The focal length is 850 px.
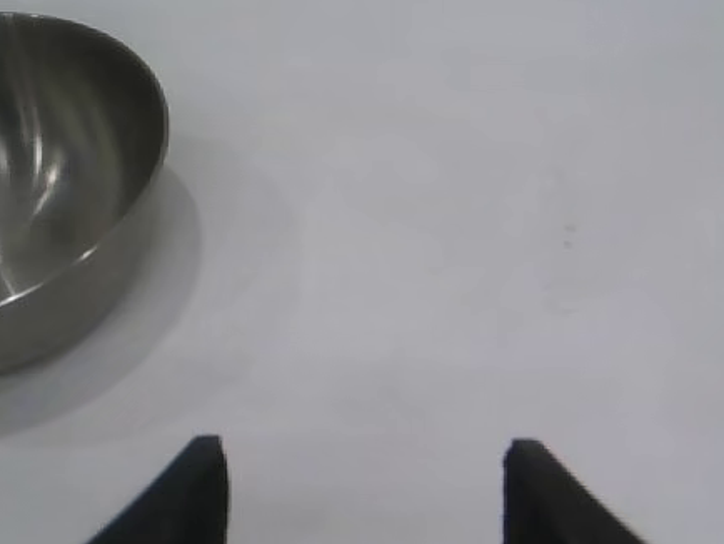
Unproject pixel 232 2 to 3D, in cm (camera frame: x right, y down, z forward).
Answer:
(-8.9, -18.7, 59.7)

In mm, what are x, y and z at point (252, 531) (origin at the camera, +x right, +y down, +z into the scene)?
(-43, 102, 339)

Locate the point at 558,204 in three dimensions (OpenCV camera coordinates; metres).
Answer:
(0.104, -0.036, 0.454)

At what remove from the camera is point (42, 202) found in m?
0.452

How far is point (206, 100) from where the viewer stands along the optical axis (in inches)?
20.65

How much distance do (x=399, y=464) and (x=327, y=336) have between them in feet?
0.245

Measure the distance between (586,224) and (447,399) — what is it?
0.131 m

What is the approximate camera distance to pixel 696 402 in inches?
14.60

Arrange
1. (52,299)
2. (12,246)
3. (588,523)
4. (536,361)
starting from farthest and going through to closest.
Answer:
(12,246) > (536,361) > (52,299) > (588,523)

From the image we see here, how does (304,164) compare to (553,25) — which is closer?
(304,164)

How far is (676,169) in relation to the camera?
469mm

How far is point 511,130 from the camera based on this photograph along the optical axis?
49.5cm

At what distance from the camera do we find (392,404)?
375mm

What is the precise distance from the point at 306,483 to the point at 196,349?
88 mm

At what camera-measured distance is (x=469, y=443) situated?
1.185 feet

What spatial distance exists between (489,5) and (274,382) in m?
0.329

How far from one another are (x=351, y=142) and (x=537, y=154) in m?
0.106

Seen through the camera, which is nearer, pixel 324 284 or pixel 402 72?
pixel 324 284

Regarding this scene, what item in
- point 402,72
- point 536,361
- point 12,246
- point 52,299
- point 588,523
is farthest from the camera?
point 402,72

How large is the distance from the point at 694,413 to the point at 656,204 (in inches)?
5.05

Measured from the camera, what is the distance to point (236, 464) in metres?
0.358

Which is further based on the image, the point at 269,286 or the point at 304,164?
the point at 304,164

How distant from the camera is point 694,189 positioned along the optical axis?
1.500 feet
